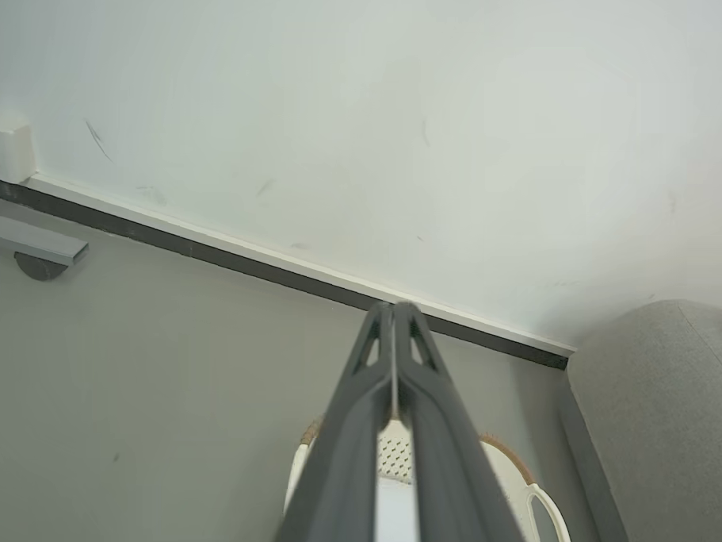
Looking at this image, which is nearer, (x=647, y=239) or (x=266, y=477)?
(x=266, y=477)

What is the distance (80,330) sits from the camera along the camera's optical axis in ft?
1.867

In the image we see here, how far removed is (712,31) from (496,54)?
282 mm

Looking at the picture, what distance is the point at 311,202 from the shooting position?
0.667 meters

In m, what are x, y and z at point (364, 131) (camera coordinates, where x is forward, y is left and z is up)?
(0.589, -0.006, 0.210)

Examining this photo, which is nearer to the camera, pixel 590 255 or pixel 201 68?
pixel 201 68

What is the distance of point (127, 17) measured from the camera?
52.4 centimetres

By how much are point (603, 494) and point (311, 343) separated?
0.521m

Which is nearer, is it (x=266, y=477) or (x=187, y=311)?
(x=266, y=477)

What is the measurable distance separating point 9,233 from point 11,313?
11.4 cm

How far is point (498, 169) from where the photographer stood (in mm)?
605

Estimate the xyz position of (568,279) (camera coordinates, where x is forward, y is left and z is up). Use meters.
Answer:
(0.721, -0.401, -0.017)

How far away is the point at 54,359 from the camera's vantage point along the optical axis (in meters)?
0.526

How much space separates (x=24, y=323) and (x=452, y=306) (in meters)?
0.701

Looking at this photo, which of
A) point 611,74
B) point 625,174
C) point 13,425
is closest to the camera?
point 13,425

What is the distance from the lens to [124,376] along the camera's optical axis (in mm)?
541

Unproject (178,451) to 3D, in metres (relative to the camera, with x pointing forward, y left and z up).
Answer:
(0.490, 0.230, -0.229)

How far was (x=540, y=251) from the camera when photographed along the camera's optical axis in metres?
0.689

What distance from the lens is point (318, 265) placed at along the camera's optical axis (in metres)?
0.746

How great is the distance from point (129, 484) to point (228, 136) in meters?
0.488

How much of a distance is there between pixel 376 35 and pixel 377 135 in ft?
0.428

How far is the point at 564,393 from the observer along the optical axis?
69.2cm

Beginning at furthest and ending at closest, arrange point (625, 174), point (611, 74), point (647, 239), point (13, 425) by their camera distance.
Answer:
1. point (647, 239)
2. point (625, 174)
3. point (611, 74)
4. point (13, 425)
